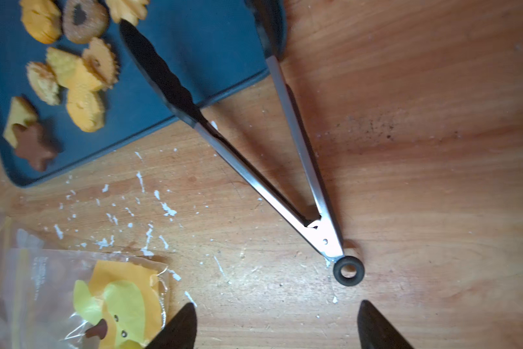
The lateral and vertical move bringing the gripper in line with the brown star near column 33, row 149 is 11.0 in to the left and 0.6 in up.
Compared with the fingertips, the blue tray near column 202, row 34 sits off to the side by 2.7 in to the left.
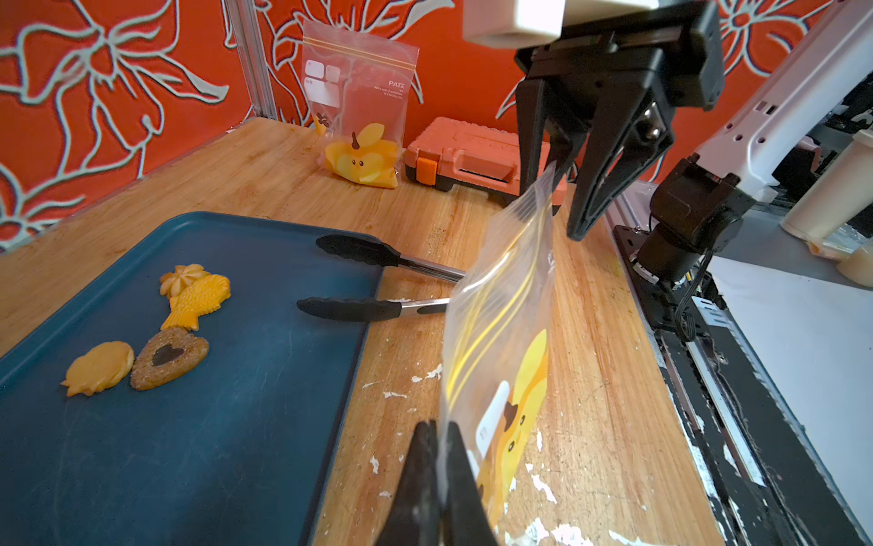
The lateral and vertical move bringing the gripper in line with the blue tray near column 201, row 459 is 6.7 in to the left and 4.9 in down.
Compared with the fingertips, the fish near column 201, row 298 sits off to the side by 9.1 in to the left.
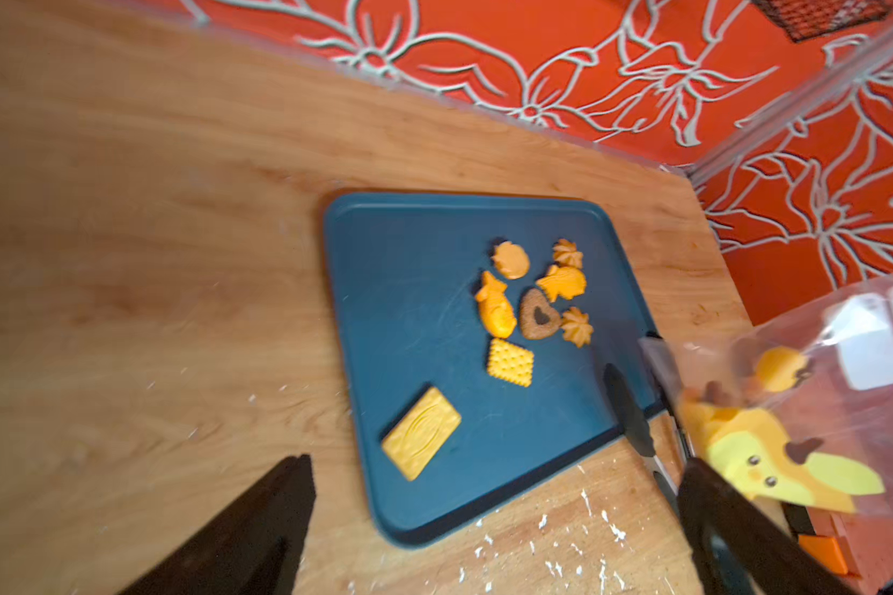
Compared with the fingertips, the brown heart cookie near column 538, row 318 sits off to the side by 1.7 in to the right.
